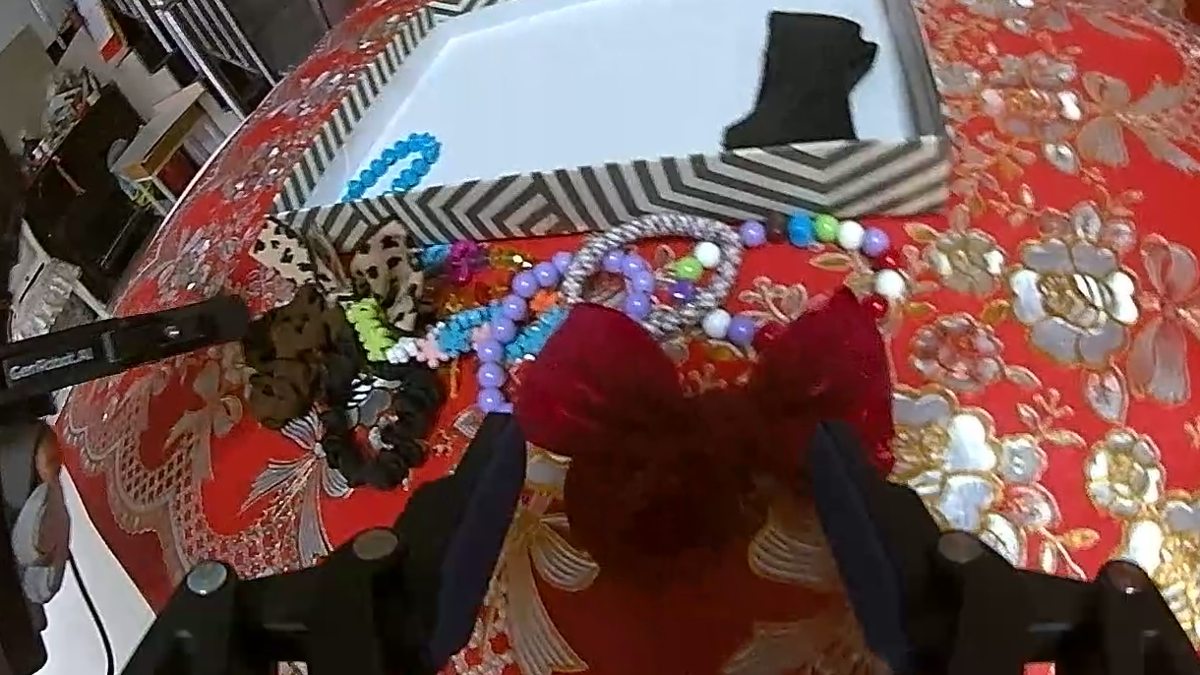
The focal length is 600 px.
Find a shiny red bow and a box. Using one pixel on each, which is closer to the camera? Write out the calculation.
Shiny red bow: at (674, 470), depth ≈ 15.3 cm
Box: at (580, 89), depth ≈ 31.9 cm
Depths: 15.3 < 31.9
Closer to the camera: shiny red bow
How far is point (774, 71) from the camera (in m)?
0.23
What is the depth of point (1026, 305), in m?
0.17
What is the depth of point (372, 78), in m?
0.36
